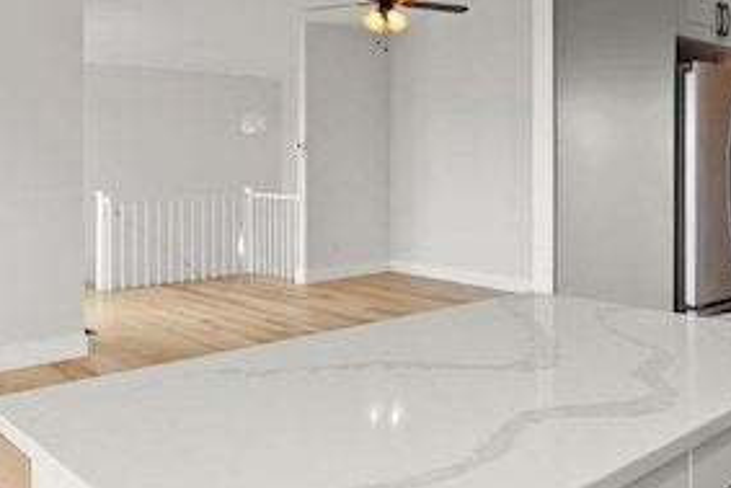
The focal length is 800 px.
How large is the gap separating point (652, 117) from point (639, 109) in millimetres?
73

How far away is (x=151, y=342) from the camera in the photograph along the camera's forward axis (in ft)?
18.5

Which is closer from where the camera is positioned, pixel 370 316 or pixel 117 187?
pixel 370 316

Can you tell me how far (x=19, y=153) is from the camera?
15.4ft

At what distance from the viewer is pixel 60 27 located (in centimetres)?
477

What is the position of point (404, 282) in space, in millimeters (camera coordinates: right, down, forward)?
(405, 368, 8028)

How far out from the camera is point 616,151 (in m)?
3.48

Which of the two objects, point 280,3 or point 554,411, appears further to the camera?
point 280,3

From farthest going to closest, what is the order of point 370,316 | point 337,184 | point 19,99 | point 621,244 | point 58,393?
1. point 337,184
2. point 370,316
3. point 19,99
4. point 621,244
5. point 58,393

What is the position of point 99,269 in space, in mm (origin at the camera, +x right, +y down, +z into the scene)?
(-2589, 227, 8050)

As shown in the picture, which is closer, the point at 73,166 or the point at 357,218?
the point at 73,166

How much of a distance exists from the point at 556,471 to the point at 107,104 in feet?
27.6

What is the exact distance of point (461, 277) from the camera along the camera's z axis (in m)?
7.95

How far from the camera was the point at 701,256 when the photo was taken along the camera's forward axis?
10.8 feet

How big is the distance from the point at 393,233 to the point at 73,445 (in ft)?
24.9

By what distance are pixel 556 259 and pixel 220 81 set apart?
6628 mm

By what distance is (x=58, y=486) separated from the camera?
1215 mm

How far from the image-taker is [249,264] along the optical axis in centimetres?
902

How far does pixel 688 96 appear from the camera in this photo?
10.6ft

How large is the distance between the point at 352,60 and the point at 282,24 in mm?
850

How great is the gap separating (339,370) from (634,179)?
7.40ft

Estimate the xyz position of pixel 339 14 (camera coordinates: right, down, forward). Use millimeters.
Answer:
(-240, -2254, 7646)

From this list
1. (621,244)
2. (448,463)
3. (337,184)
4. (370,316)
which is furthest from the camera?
(337,184)
